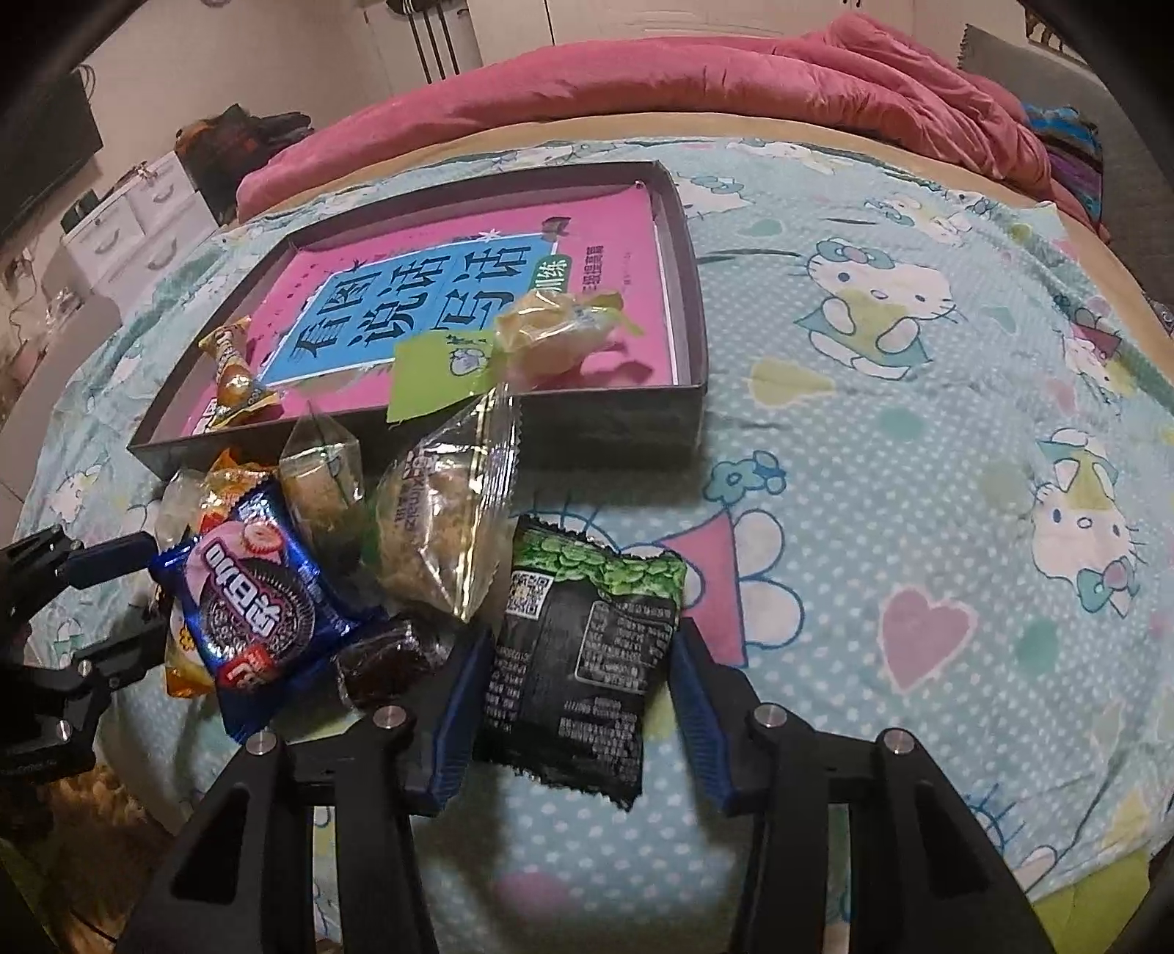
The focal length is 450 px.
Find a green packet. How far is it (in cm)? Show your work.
Location: (593, 617)
Edges: (497, 645), (658, 681)
Size in the image = sqrt((658 - 497)^2 + (681 - 645)^2) = 165 px
Actual size ≈ 4.0 cm
Depth = focal length * actual size / size in the image = 450 * 4.0 / 165 = 10.9 cm
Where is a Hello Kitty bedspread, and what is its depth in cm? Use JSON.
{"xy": [923, 521], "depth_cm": 11.6}
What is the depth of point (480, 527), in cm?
10.7
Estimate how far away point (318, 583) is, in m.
0.114
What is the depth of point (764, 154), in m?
0.287
